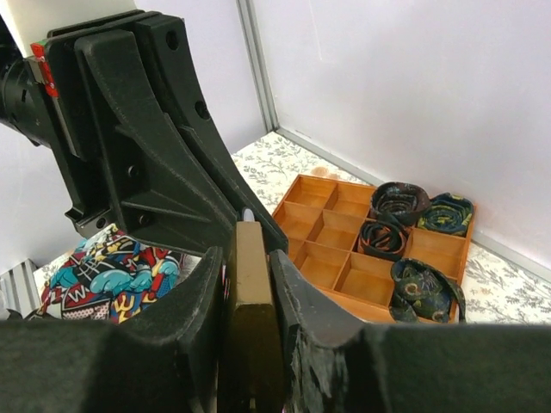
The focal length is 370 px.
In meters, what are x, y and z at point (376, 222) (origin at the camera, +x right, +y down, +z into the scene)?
(0.173, 0.028, 0.656)

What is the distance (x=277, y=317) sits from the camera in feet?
0.34

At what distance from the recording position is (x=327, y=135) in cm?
91.8

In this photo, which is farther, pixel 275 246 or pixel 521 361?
pixel 275 246

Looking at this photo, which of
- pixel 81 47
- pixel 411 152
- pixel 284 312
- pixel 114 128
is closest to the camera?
pixel 284 312

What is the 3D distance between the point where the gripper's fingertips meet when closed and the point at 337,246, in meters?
0.58

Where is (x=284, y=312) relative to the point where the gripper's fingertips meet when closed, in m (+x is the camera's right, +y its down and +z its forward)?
(0.013, 0.005, -0.059)

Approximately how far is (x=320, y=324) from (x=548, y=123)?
1.849 feet

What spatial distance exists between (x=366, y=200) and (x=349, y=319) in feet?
2.33

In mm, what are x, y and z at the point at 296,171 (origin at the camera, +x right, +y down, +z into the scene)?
(49, -84, 904)

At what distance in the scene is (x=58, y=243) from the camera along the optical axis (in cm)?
87.4

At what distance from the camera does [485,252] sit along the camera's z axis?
65.4cm

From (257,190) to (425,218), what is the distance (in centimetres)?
37.7

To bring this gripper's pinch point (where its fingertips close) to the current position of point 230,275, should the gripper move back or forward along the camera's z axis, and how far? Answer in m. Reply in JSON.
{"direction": "back", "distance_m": 0.029}

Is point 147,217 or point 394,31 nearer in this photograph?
point 147,217

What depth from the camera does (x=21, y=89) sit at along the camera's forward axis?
0.599 ft

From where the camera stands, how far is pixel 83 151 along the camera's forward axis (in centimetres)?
16.3

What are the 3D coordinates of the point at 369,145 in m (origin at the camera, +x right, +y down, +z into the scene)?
(0.199, -0.129, 0.808)

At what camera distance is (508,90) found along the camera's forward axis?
20.48 inches

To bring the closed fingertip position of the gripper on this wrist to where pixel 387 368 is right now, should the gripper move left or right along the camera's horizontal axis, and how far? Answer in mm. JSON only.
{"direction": "right", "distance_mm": 22}

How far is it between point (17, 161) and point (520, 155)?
903 millimetres

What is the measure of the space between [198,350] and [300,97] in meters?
0.90

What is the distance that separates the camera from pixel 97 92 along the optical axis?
153mm

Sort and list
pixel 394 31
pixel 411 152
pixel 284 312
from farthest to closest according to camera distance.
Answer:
pixel 411 152
pixel 394 31
pixel 284 312

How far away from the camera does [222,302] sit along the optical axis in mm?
115

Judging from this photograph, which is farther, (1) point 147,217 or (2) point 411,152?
(2) point 411,152

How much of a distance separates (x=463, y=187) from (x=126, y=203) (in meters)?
0.63
